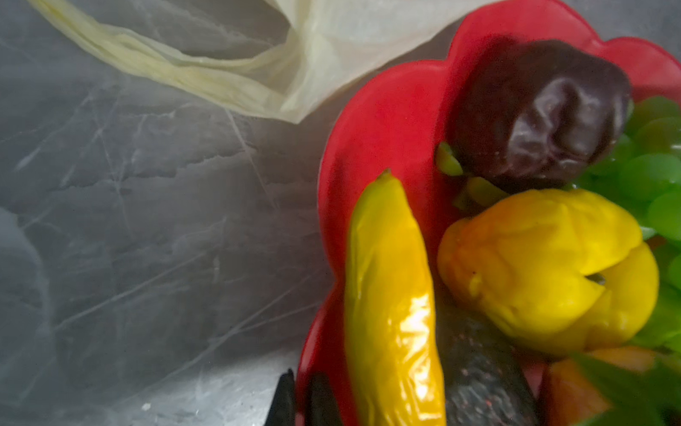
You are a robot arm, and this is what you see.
**Question:** Depth reading at the bag handle seen at <160, 64> in metres? Digits only.
**Answer:** 0.122

**Question:** the surface at <594, 107> further from lens than the surface at <601, 167>
Yes or no?
**Answer:** no

**Question:** What depth would a depth sensor at the camera report for the surface at <397, 124> in metres? Digits only.
**Answer:** 0.121

**Question:** Determine whether the surface at <354, 281> is located at a distance greater than 0.04 m from the camera. Yes or no?
**Answer:** yes

**Question:** What distance separates the surface at <173, 62> from the camera in metres? Digits only.
**Answer:** 0.124

**Question:** What depth does the camera see the surface at <164, 349> at in metres? Digits only.
**Answer:** 0.113

**Question:** Compute the norm of the vector from the bag handle seen at <160, 64> to the surface at <554, 324>. I need it in metres. Digits only.
**Answer:** 0.179

**Question:** Range to the surface at <554, 324> in metres? Digits only.
**Answer:** 0.100

